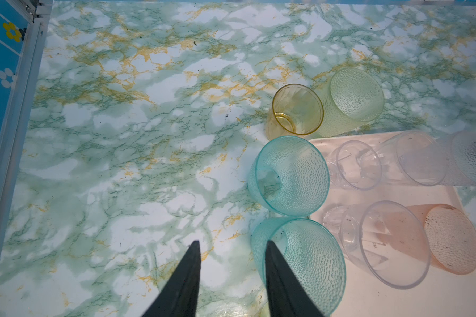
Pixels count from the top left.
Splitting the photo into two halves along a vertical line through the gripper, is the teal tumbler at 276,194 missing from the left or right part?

left

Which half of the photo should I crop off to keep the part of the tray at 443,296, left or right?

left

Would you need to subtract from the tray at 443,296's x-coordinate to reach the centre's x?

yes

